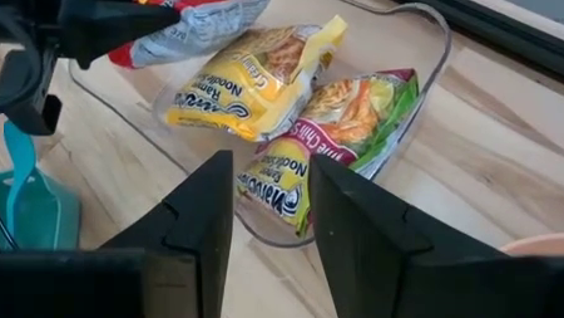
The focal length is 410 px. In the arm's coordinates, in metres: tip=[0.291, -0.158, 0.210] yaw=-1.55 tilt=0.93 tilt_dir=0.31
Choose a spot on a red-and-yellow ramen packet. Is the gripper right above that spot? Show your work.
Red-and-yellow ramen packet: pixel (210, 3)
Where the gripper would land: (358, 269)
Offset right in the picture: about -0.070 m
Offset up in the picture: about 0.166 m
Picture right, in the arm's axes = (cos(yaw), sin(yaw)) = (cos(-1.55), sin(-1.55)) = (0.021, -1.000)
Picture up, in the arm's axes = (-sin(yaw), cos(yaw)) = (1.000, 0.021)
Move = offset right * picture right + offset up * picture up = -0.070 * (0.021, -1.000) + 0.166 * (1.000, 0.021) = (0.165, 0.073) m
New position = tip + move = (0.291, -0.158) + (0.165, 0.073) = (0.456, -0.085) m
Length of the move = sqrt(0.165^2 + 0.073^2) = 0.180 m
Lined up (within 0.02 m)? 0.180 >= 0.02, so no
